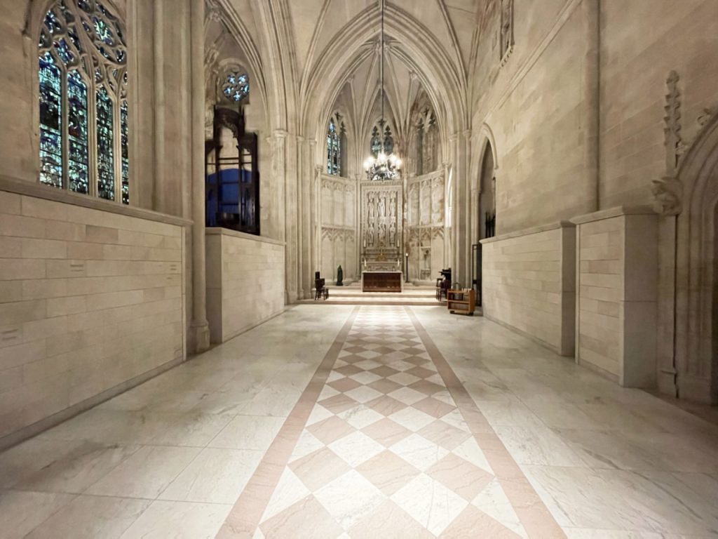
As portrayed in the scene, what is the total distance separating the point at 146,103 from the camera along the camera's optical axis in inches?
180

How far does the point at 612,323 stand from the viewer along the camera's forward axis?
376 cm

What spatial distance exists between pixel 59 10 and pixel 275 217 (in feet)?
28.2

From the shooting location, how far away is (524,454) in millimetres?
2195

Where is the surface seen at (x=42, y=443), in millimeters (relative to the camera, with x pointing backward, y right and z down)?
(-2359, -2530, 1393)

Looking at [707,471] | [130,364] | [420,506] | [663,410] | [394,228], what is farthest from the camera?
[394,228]

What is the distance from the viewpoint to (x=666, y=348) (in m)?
3.43

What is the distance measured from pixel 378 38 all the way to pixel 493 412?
1561 cm

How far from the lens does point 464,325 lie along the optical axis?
23.3 feet

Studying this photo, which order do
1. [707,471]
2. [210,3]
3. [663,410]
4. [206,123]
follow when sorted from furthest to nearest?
[206,123], [210,3], [663,410], [707,471]

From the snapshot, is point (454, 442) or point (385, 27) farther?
point (385, 27)

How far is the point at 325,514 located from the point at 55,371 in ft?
9.34

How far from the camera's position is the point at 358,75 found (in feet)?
59.7

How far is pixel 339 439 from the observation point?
2.38 m

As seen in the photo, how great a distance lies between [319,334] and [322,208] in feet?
43.8

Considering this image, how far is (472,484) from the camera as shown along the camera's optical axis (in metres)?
1.88

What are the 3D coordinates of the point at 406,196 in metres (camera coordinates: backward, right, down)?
(-19.09, 3.06, -4.69)

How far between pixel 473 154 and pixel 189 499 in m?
12.0

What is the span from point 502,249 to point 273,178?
322 inches

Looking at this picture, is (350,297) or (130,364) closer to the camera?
(130,364)

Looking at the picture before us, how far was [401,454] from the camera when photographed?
7.17 ft

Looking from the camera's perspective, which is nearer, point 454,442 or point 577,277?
point 454,442

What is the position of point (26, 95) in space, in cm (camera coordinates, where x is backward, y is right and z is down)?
(-706, -795, -415)
